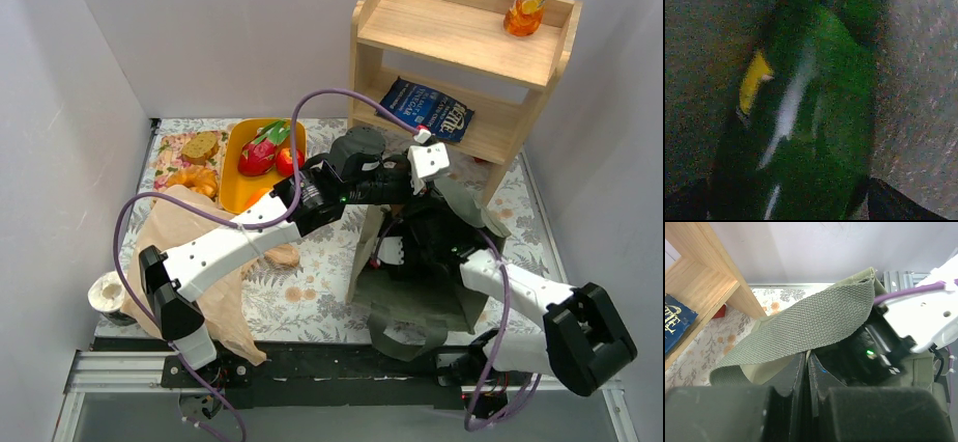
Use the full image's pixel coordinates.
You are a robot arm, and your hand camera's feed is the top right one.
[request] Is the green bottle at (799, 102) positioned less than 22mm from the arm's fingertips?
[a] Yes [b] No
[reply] b
